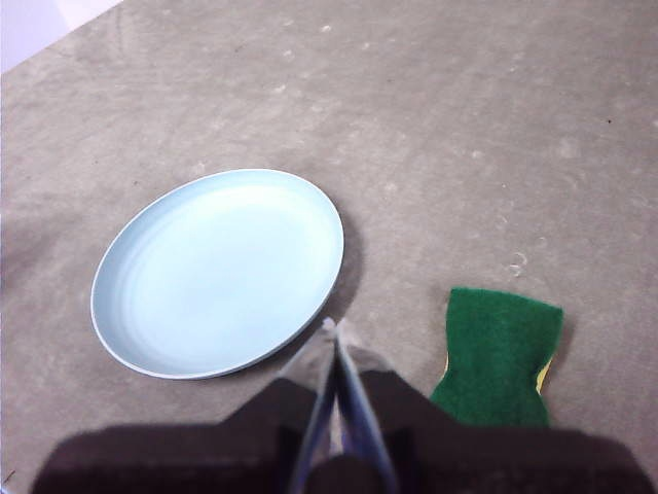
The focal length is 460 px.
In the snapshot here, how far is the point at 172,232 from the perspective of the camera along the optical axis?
414 mm

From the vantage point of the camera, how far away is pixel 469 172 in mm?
410

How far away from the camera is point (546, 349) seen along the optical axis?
272mm

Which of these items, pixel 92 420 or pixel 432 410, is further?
pixel 92 420

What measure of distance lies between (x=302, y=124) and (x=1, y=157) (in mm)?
367

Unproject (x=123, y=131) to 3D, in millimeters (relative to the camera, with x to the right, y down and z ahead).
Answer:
(-248, -133, 542)

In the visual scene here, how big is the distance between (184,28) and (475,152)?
1.669ft

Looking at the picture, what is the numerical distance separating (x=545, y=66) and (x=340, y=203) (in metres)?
0.272

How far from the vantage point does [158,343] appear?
0.341 m

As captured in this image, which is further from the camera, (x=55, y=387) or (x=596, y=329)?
(x=55, y=387)

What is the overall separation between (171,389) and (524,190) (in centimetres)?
31.3

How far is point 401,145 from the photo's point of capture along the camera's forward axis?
0.447 m

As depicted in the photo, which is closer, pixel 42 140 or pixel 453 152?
pixel 453 152

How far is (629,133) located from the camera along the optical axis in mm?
407

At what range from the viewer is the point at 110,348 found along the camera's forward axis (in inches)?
12.61

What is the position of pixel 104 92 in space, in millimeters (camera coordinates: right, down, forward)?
(-305, -202, 612)

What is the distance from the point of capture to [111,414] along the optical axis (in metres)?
0.319

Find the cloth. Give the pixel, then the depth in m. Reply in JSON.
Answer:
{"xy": [497, 358], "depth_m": 0.267}
